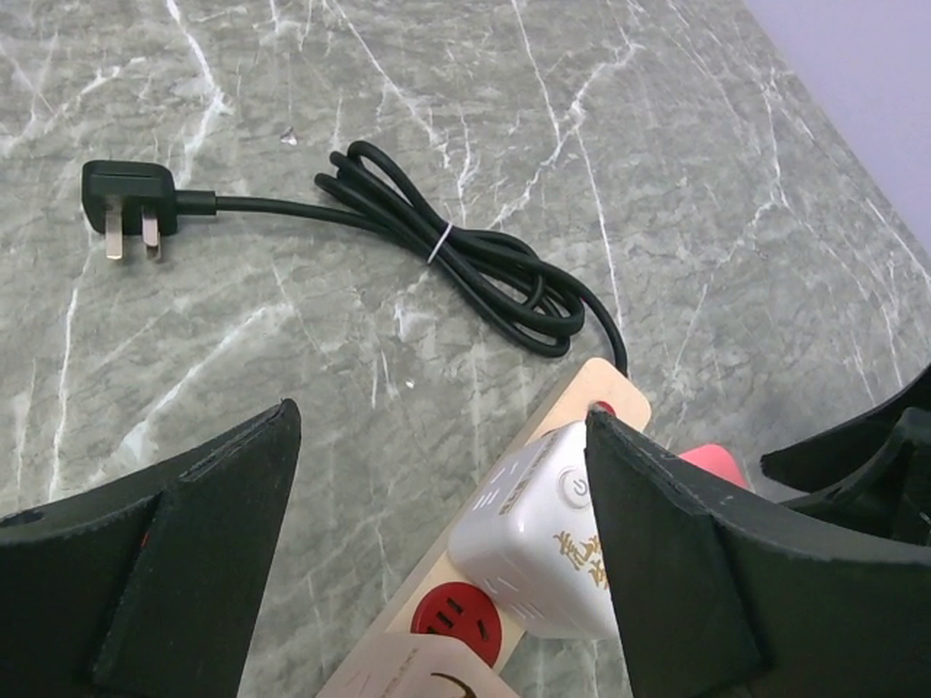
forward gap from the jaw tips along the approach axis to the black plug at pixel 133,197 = 12 centimeters
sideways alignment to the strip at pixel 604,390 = 8 centimeters right
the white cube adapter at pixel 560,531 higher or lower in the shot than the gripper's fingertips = lower
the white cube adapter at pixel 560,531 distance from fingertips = 6 centimeters
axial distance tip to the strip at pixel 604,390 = 9 centimeters
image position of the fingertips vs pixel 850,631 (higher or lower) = higher
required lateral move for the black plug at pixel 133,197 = left
